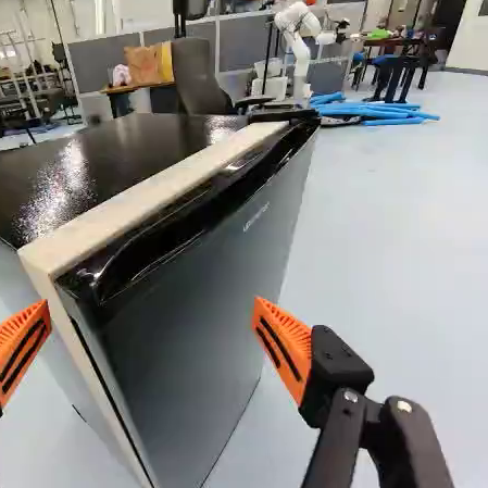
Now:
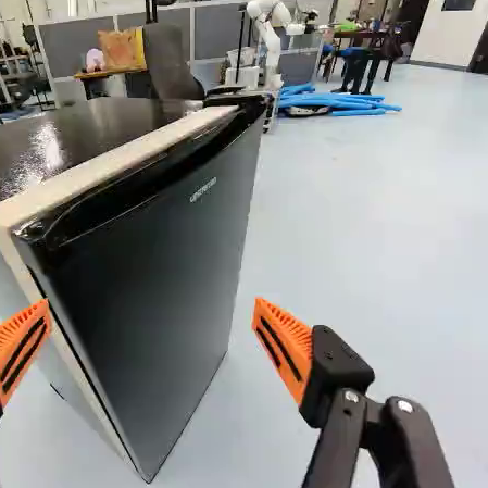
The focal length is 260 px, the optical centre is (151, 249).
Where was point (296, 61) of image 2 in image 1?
[326, 70]
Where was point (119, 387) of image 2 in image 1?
[155, 437]
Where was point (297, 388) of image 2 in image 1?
on the gripper
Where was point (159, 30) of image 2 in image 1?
[187, 45]
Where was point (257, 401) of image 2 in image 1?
[294, 439]
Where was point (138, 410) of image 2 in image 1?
[172, 456]
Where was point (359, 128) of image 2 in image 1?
[395, 138]
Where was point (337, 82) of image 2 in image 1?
[367, 90]
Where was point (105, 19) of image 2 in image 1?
[131, 35]
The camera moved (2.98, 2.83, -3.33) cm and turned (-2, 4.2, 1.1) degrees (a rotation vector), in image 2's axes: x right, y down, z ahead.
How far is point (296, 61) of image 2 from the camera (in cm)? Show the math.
In image 1: (326, 70)
Lens distortion: small
Corrected for the turn = (326, 70) rotated by (2, -4.2, -1.1) degrees = (300, 62)
Disparity in x = 300 − 296 = 4 px, too small to triangulate
Depth ≈ 327.0 cm
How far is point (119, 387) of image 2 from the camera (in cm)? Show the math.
In image 1: (155, 437)
Lens distortion: small
Corrected for the turn = (155, 437) rotated by (2, -4.2, -1.1) degrees = (140, 424)
Disparity in y = 424 − 387 = 37 px
Pixels from centre = 424 − 249 = 175 px
Depth = (focal length × move down − pixels from centre × move ahead) / disparity = (260 × 2.83 − 175 × (-3.33)) / 37 = (735.8 − (-582.75)) / 37 = 1318.55 / 37 = 35.6 cm
